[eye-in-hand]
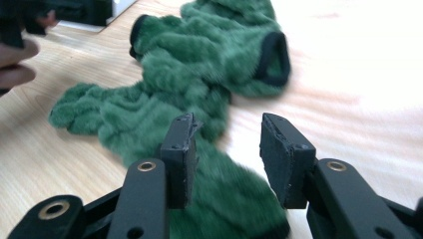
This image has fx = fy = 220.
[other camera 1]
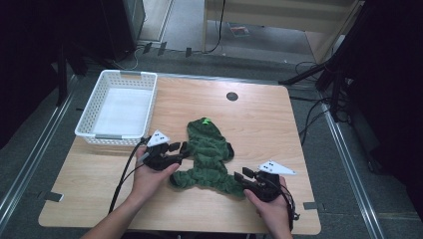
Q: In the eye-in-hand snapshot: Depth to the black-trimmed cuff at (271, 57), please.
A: 6.9 inches.
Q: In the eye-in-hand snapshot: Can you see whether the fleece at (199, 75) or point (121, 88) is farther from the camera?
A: Point (121, 88).
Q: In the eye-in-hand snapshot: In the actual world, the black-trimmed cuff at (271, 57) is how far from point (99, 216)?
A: 6.3 inches.
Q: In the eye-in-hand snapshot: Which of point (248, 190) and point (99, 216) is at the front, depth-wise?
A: Point (99, 216).
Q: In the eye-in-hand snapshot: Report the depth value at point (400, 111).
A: 5.7 inches.
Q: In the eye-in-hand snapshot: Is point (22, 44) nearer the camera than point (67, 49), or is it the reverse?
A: Point (22, 44).
